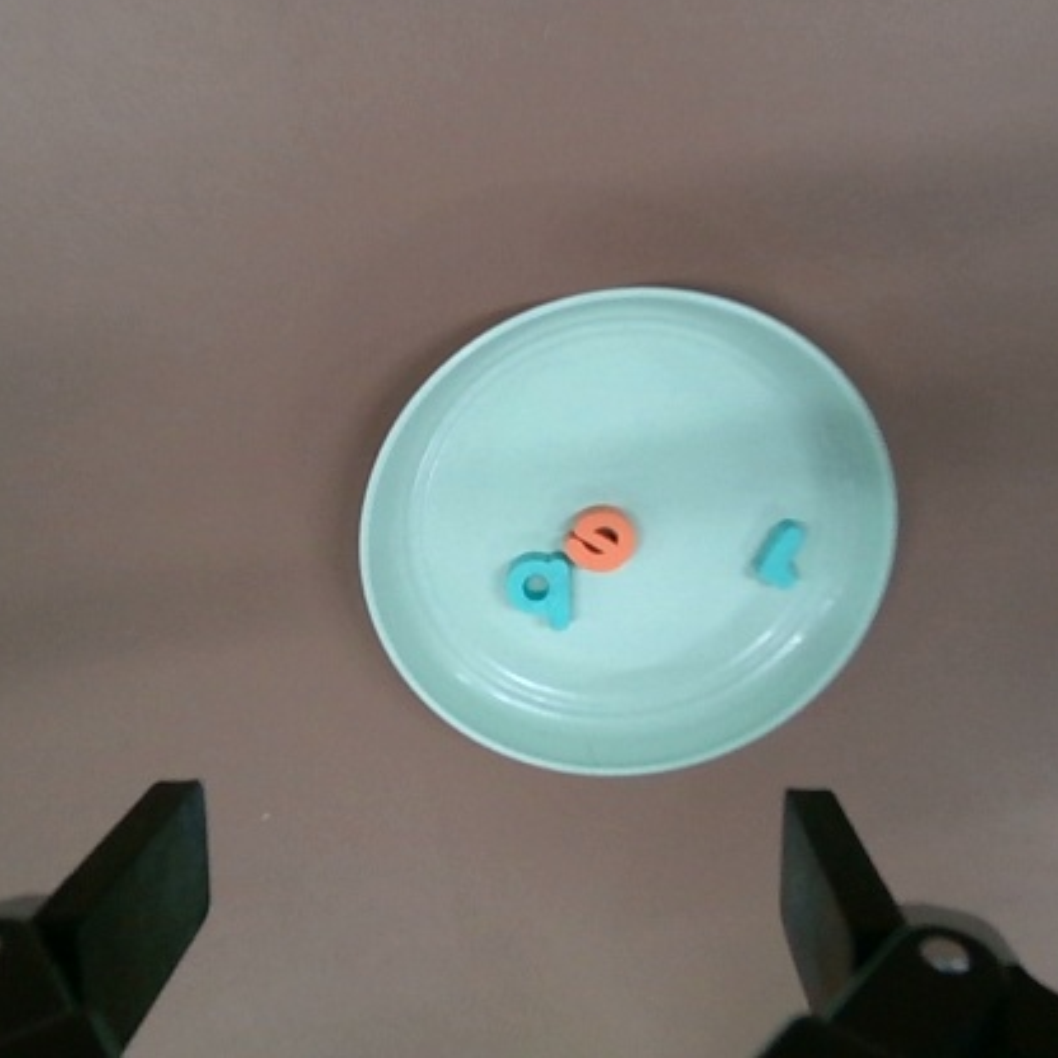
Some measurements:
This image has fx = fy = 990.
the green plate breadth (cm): 20
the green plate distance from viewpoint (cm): 37
